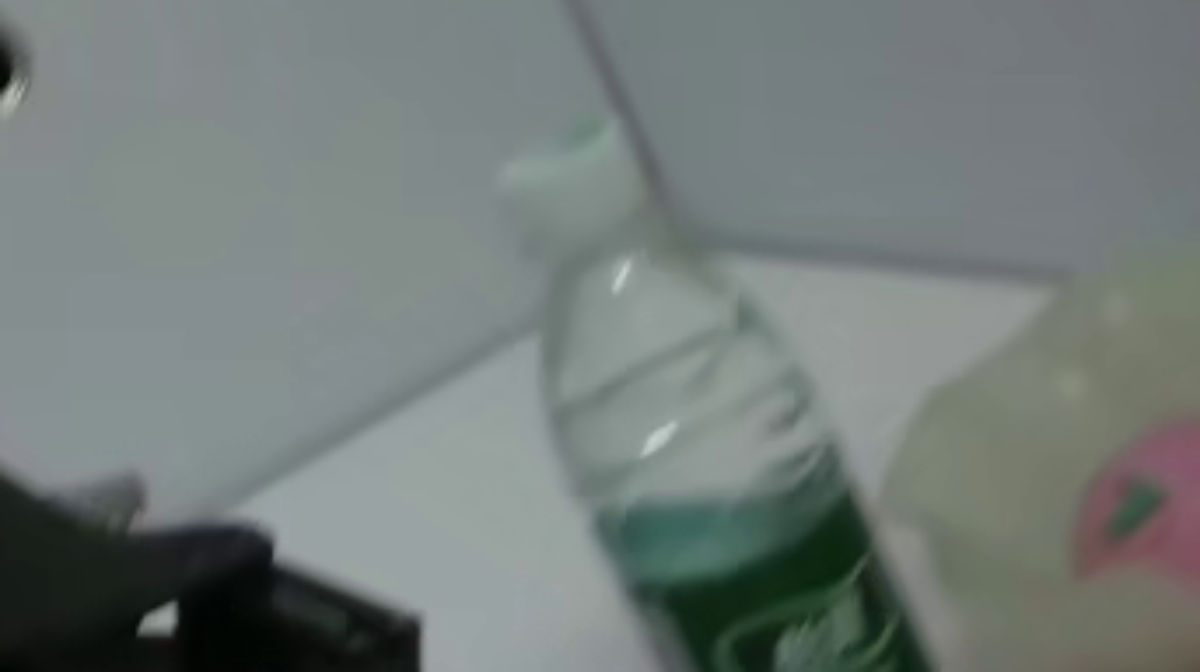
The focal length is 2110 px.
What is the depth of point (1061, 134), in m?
0.719
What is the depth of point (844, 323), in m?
0.814
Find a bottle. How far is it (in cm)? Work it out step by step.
Position in the image: (697, 453)
Endpoints: (608, 556), (836, 450)
Apparent size = √((836 - 608)² + (556 - 450)²) = 251 px
Actual size ≈ 5.6 cm
Distance from the camera = focal length × actual size / apparent size = 2110 × 5.6 / 251 = 47.1 cm
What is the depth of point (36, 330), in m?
0.897
